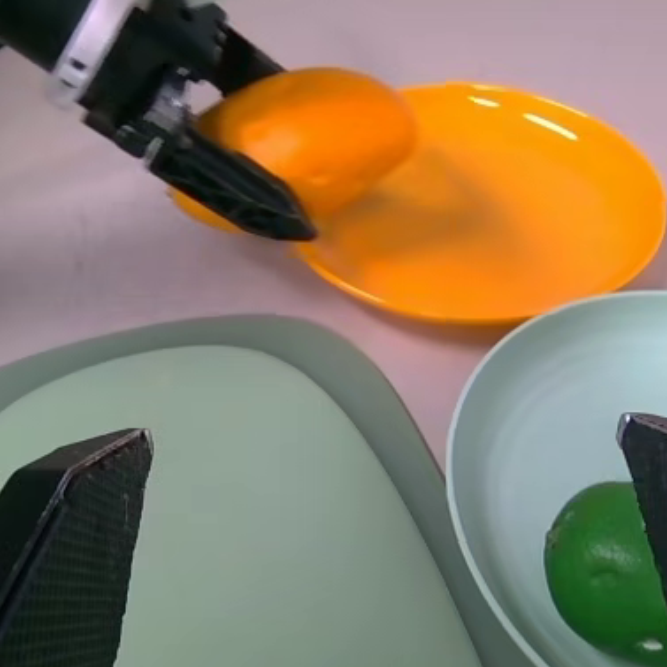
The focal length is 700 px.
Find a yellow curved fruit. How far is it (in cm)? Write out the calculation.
Pixel: (329, 130)
Opposite edges: (259, 82), (383, 176)
Span in the image = √((383 - 259)² + (176 - 82)²) = 156 px
Real span ≈ 6.4 cm
Depth = focal length × real span / span in the image = 700 × 6.4 / 156 = 28.7 cm
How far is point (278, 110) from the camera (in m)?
0.273
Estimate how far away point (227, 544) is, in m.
0.241
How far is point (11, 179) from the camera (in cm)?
40.1
